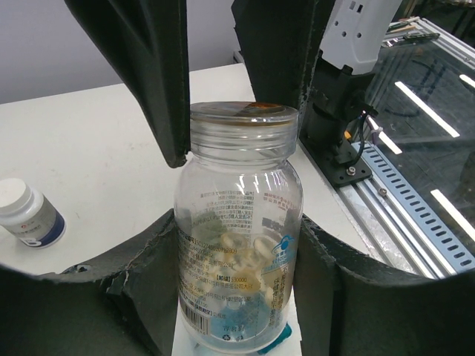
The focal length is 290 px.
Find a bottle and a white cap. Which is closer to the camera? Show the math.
Bottle: at (238, 194), depth ≈ 9.3 cm
White cap: at (15, 193), depth ≈ 30.1 cm
Comparison: 9.3 < 30.1
Closer: bottle
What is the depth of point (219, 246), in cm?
9.9
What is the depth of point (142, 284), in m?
0.08
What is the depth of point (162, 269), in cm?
10.1
